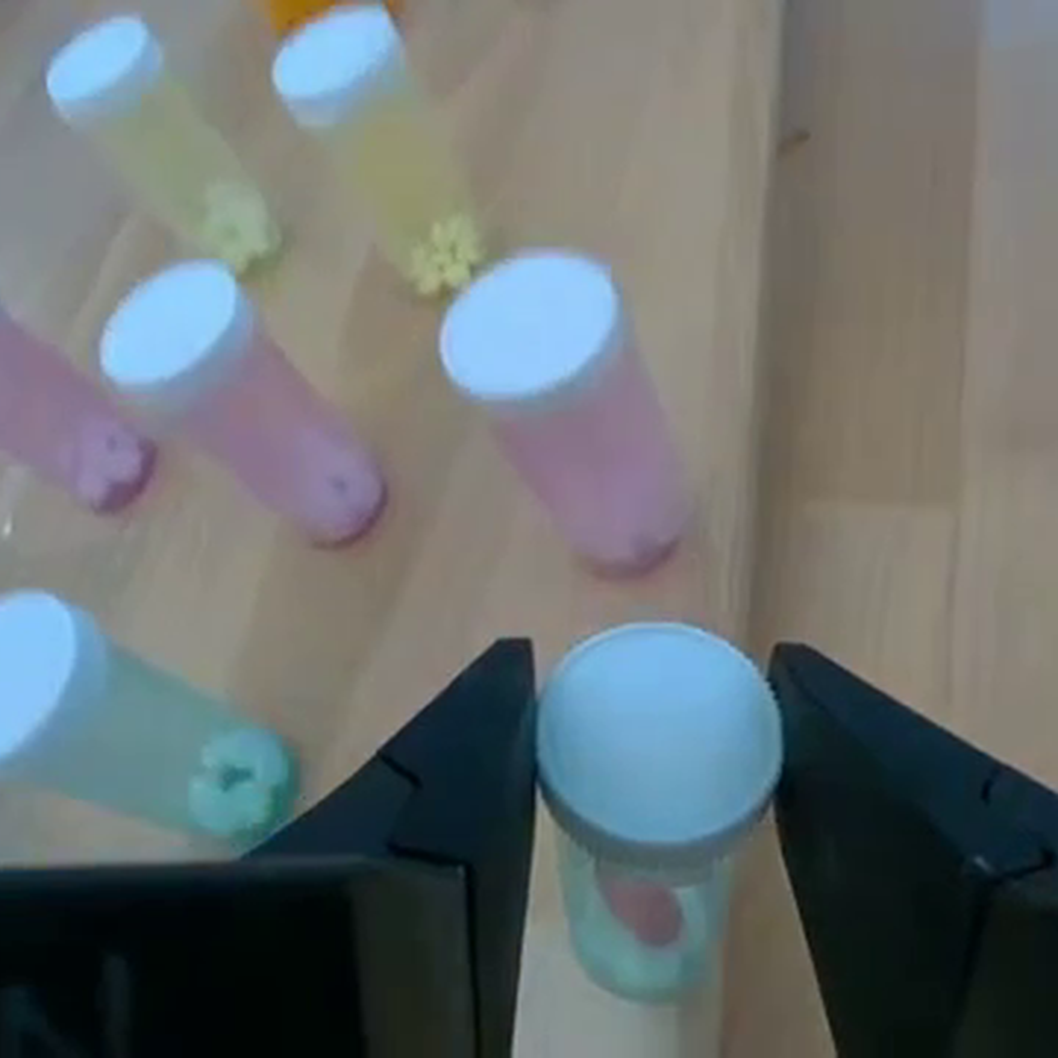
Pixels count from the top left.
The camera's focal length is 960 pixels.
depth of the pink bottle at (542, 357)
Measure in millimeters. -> 133 mm
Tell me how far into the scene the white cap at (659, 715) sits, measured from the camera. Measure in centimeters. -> 10.2 cm
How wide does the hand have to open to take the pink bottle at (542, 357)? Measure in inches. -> 1.0 in
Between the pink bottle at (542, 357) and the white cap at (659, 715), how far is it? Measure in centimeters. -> 5.6 cm
